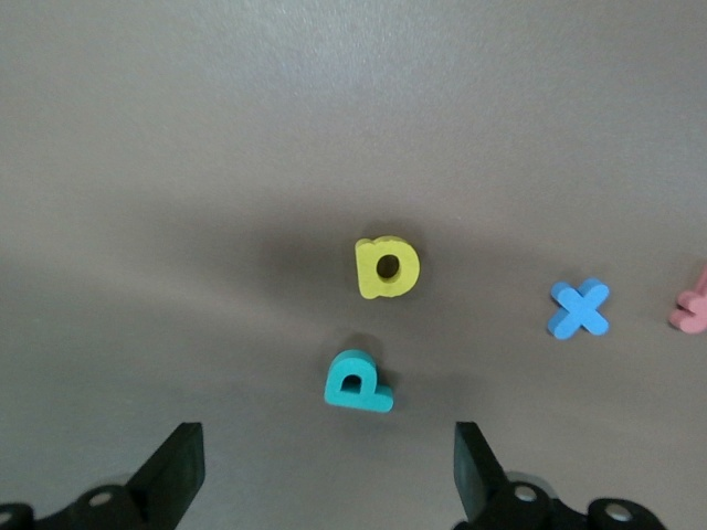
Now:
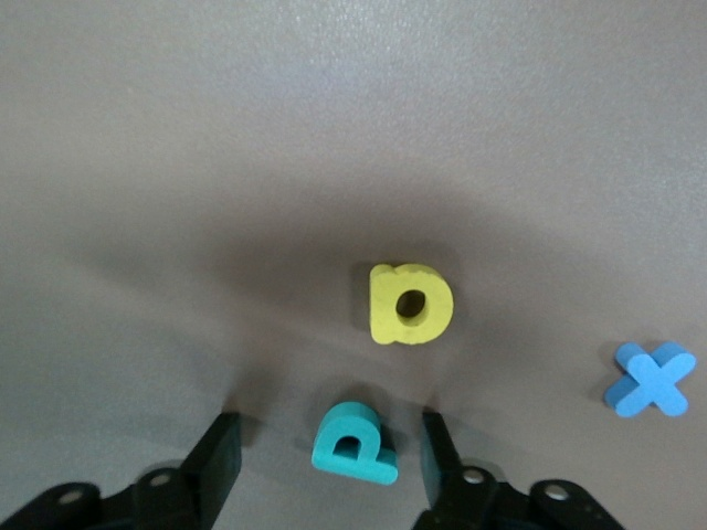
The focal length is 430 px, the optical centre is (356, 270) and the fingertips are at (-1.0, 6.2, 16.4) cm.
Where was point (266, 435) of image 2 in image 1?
[288, 384]
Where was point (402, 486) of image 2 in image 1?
[397, 412]
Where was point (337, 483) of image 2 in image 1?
[345, 414]
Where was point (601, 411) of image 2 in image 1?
[544, 336]
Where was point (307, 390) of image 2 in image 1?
[316, 342]
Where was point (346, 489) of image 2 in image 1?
[353, 419]
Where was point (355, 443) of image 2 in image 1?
[357, 380]
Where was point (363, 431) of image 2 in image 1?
[363, 370]
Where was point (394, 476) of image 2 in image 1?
[390, 404]
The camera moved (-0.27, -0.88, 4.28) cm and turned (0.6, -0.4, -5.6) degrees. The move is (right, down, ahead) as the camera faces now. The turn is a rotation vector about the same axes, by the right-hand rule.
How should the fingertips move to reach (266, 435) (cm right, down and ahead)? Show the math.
In image 1: (288, 384)
Lens distortion: small
Corrected for the turn = (288, 384) rotated by (-0.6, 0.4, 5.6) degrees = (280, 382)
Parallax in y = 382 - 435 = -53 px
Pixels from centre = 382 - 270 = 112 px
Depth = (focal length * move down - pixels from centre * move ahead) / parallax = (430 * (-0.88) - 112 * 4.28) / (-53) = (-378.4 - 479.36) / (-53) = -857.76 / (-53) = 16.2 cm
Right of the camera = (x - centre x) * depth / focal length = (266 - 356) * 16.2 / 430 = -3.4 cm
Down from the camera = (y - centre y) * depth / focal length = (435 - 270) * 16.2 / 430 = 6.2 cm
Offset = (right, down, depth) - fingertips = (-3.4, 6.2, 16.2) - (-1.0, 6.2, 16.4) = (-2.4, 0.0, -0.2) cm
Would closing now pinch that exact spot? maybe
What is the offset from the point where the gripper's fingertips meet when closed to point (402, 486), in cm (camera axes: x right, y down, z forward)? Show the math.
In image 1: (397, 412)
Lens distortion: small
Corrected for the turn = (397, 412) rotated by (-0.6, 0.4, 5.6) degrees = (386, 421)
Parallax in y = 421 - 486 = -65 px
Pixels from centre = 421 - 270 = 151 px
Depth = (focal length * move down - pixels from centre * move ahead) / parallax = (430 * (-0.88) - 151 * 4.28) / (-65) = (-378.4 - 646.28) / (-65) = -1024.68 / (-65) = 15.8 cm
Right of the camera = (x - centre x) * depth / focal length = (402 - 356) * 15.8 / 430 = 1.7 cm
Down from the camera = (y - centre y) * depth / focal length = (486 - 270) * 15.8 / 430 = 7.9 cm
Offset = (right, down, depth) - fingertips = (1.7, 7.9, 15.8) - (-1.0, 6.2, 16.4) = (2.7, 1.7, -0.6) cm
Would closing now pinch that exact spot? maybe
